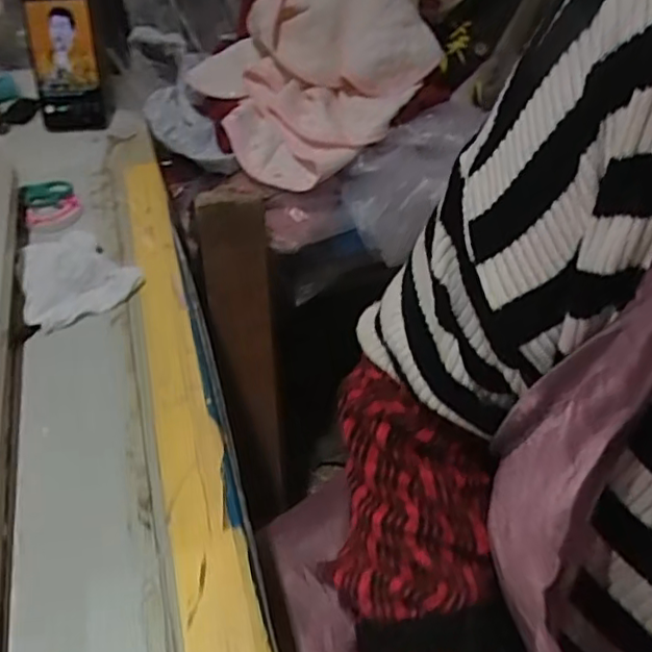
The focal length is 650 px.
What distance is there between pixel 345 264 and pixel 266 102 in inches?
9.34

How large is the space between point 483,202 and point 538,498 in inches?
4.89

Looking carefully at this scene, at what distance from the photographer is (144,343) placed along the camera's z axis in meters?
0.554

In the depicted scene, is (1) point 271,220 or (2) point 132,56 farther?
(2) point 132,56

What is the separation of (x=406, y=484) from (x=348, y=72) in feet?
2.257

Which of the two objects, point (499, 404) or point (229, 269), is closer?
point (499, 404)

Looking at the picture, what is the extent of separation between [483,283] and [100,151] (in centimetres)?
68.5

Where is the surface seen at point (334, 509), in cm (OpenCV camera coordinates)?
(0.8, 16.5, 59.0)

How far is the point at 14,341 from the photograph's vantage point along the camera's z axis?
0.534m

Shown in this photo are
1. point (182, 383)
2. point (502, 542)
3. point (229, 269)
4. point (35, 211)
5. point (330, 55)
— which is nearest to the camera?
point (502, 542)

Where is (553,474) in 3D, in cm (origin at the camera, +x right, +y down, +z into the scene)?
(9.0, 5.9, 26.5)

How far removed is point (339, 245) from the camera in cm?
82.6

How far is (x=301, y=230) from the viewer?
790 mm

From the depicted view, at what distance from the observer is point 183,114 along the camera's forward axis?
87.7cm

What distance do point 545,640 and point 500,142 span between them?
18.6 cm

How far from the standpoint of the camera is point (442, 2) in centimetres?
91.0

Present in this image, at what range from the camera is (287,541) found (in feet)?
1.909

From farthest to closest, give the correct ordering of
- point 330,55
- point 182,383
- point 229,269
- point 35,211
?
1. point 330,55
2. point 229,269
3. point 35,211
4. point 182,383

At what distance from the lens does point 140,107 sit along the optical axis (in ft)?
2.754

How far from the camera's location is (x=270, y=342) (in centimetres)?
84.2

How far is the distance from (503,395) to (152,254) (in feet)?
1.373

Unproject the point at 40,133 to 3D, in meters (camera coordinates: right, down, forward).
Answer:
(-0.366, -0.246, 0.811)
